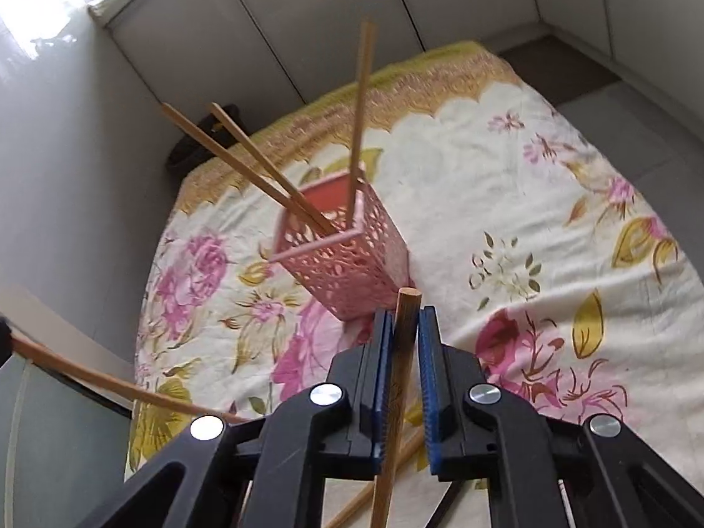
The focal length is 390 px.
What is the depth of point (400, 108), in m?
0.532
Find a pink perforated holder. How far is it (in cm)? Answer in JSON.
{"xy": [355, 271], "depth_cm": 28.5}
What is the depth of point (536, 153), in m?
0.377
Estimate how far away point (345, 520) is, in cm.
21.2
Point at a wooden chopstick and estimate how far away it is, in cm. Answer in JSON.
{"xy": [317, 215], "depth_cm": 31.0}
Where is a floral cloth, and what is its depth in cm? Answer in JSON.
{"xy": [549, 268], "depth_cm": 29.0}
